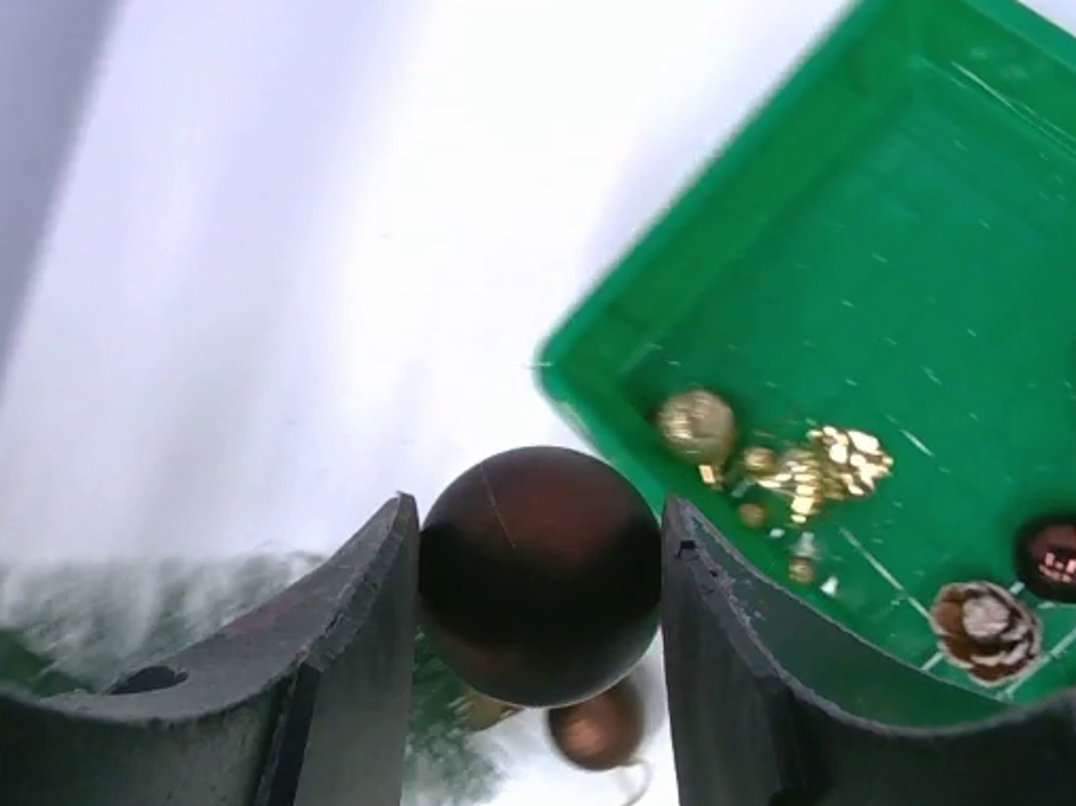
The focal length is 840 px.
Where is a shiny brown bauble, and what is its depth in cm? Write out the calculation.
Position in the image: (598, 734)
Edge pixels: (558, 749), (642, 714)
Apparent span = √((642 - 558)² + (749 - 714)²) = 91 px
Physical span ≈ 4.2 cm
Depth = focal length · physical span / apparent span = 840 · 4.2 / 91 = 38.8 cm
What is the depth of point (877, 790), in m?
0.051
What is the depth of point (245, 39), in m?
0.581
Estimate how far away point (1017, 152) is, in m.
0.369
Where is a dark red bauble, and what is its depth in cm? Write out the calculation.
Position in the image: (541, 545)
Edge pixels: (540, 447), (540, 704)
Apparent span = 704 - 447 = 257 px
Physical span ≈ 4.4 cm
Depth = focal length · physical span / apparent span = 840 · 4.4 / 257 = 14.4 cm
